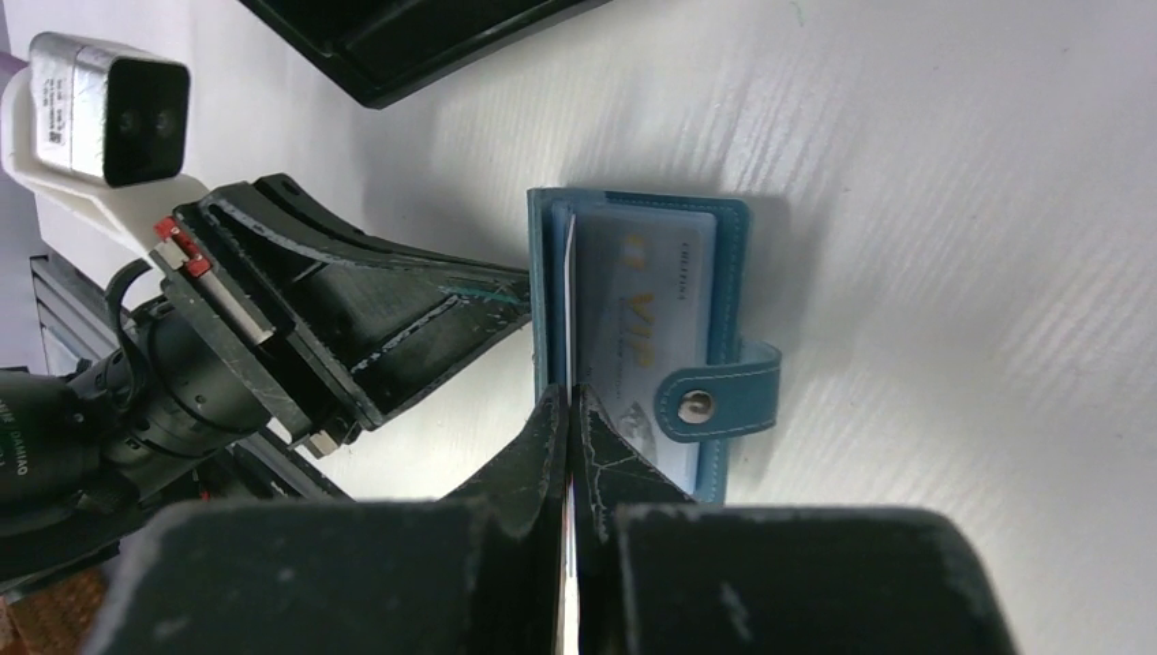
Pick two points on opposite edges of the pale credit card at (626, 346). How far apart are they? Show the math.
Physical span ~ 3.7 cm
Edges: (574, 343), (706, 352)
Apparent span = sqrt((706 - 574)**2 + (352 - 343)**2) = 132 px
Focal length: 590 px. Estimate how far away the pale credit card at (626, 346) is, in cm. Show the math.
Distance = focal length * physical span / apparent span = 590 * 3.7 / 132 = 16.5 cm
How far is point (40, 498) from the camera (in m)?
0.191
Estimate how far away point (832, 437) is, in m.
0.190
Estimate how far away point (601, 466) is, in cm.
9.2
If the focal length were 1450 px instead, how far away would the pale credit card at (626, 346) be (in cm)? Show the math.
Distance = focal length * physical span / apparent span = 1450 * 3.7 / 132 = 40.6 cm
